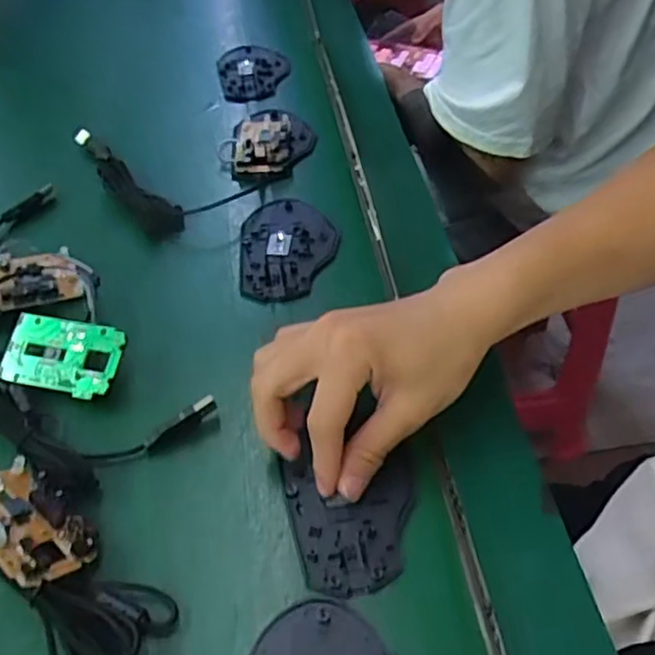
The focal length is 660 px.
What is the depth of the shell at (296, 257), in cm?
50.4
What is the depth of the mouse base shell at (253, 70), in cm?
70.1
